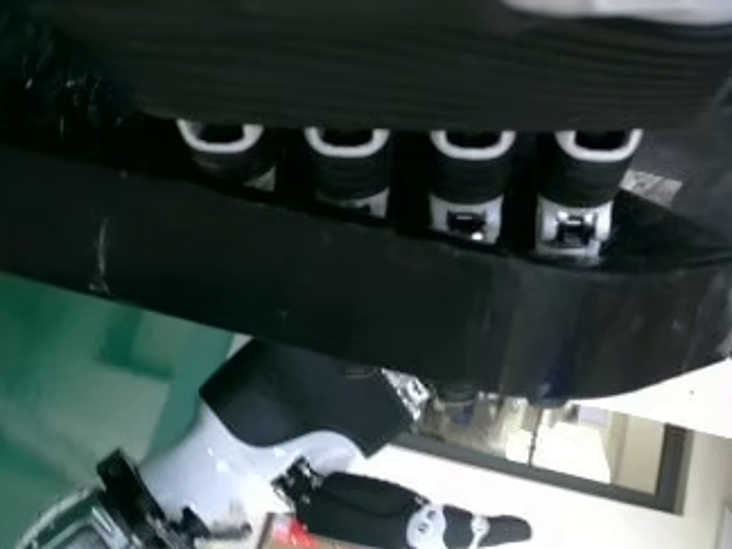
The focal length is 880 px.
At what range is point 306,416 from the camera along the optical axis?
34.7 centimetres

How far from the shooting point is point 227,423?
35.0cm

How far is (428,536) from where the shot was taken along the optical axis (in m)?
0.37

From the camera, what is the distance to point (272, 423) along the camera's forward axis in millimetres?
347

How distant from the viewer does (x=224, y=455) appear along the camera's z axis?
0.35 meters

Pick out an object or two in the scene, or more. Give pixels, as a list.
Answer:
- handle (263, 288)
